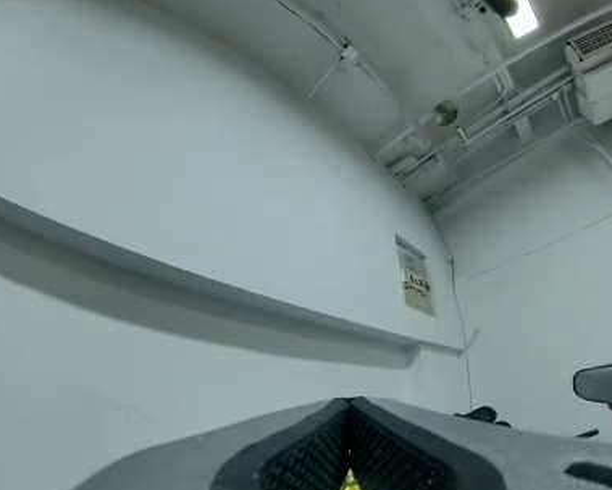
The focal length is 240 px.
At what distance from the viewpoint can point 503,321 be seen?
59.98 inches

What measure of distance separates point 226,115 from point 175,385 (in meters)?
1.177

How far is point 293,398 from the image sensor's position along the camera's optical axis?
2.800 feet

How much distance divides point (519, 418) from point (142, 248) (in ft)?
7.804

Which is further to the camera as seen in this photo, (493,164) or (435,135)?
(493,164)

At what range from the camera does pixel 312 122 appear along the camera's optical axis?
1.690 metres

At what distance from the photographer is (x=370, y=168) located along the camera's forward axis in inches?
76.97

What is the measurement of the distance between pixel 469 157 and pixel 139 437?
3209mm

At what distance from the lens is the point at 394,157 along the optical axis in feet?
7.111

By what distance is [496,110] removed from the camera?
1.651 meters

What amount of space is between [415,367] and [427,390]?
0.160 meters

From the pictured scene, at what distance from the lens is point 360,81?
1.683 m

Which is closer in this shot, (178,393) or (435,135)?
(178,393)

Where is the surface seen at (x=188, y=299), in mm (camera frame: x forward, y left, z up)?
(820, 419, -184)

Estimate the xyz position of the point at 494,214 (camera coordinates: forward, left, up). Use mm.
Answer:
(1954, -1805, 352)

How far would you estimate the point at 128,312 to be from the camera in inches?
26.91

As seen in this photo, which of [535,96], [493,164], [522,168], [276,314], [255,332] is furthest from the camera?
[493,164]

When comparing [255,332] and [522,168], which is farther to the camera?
[522,168]

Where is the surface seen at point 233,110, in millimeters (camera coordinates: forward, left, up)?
(1204, 383, 693)

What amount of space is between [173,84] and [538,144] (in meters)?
2.981

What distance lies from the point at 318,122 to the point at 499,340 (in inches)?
87.28

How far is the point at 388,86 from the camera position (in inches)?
71.78

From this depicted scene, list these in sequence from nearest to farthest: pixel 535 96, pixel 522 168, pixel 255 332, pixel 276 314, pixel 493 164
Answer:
pixel 255 332 → pixel 276 314 → pixel 535 96 → pixel 522 168 → pixel 493 164
